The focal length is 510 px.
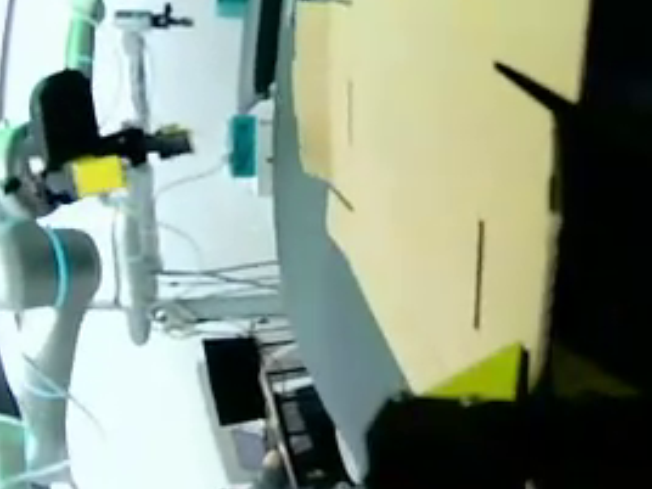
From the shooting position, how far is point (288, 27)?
2.215ft

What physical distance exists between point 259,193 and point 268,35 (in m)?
1.719

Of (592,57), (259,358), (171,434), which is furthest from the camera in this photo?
(171,434)

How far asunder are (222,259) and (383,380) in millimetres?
3022

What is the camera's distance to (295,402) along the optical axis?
2688mm

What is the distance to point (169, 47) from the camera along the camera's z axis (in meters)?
2.922

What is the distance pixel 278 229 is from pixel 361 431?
17.03 inches

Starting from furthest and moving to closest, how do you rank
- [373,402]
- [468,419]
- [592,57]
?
1. [373,402]
2. [592,57]
3. [468,419]

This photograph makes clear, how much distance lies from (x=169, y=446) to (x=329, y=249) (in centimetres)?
349.9

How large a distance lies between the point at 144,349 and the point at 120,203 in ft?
6.269

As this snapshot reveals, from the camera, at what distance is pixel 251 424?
3.310 metres

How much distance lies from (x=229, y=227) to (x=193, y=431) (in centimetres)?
146.9

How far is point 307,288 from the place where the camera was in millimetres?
568

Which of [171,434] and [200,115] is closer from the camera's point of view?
[200,115]

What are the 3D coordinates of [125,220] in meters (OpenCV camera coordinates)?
(-0.689, -0.049, 1.630)

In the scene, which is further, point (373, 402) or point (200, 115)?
point (200, 115)

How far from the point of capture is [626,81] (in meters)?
0.102

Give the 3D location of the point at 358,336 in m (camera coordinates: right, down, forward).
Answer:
(0.021, 0.066, 0.366)

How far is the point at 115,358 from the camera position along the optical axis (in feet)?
10.546

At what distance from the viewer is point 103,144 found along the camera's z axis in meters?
0.422

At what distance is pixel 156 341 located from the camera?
10.711 ft

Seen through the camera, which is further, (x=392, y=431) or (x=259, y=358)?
(x=259, y=358)

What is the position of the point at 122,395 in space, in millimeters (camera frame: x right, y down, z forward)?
(-1485, 1050, 3257)
